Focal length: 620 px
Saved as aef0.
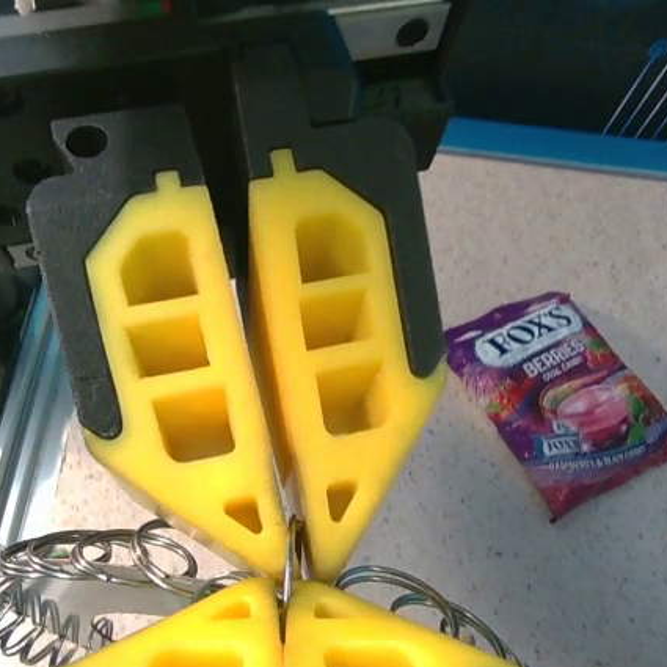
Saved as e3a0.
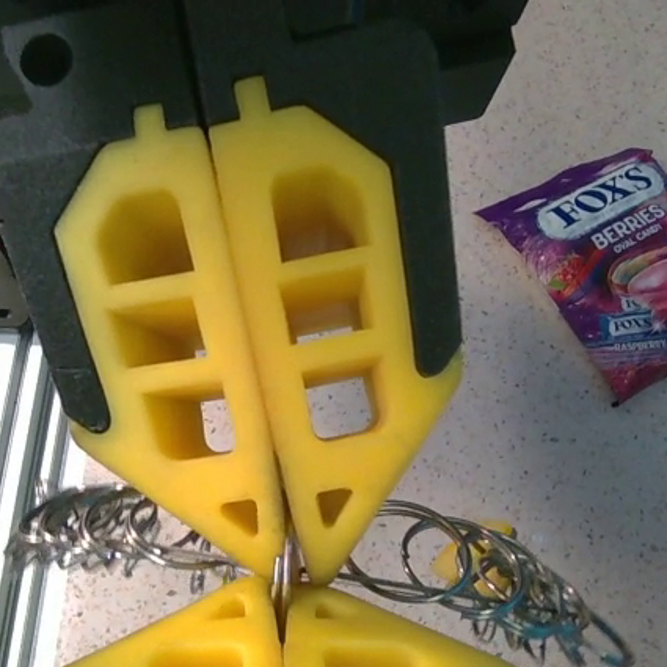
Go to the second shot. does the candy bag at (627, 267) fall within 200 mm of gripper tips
no
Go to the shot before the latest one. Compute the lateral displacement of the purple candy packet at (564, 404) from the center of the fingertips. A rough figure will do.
204 mm to the right
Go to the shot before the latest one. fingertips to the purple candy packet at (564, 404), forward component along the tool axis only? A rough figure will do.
319 mm
